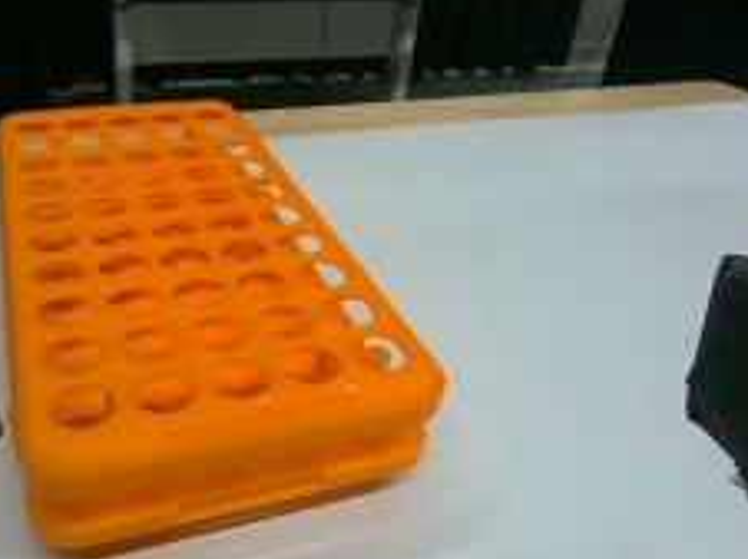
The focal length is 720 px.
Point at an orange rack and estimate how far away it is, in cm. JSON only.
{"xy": [230, 382], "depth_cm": 21.7}
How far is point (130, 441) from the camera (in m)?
0.190
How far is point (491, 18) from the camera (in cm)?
248.5
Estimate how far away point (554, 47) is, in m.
2.643
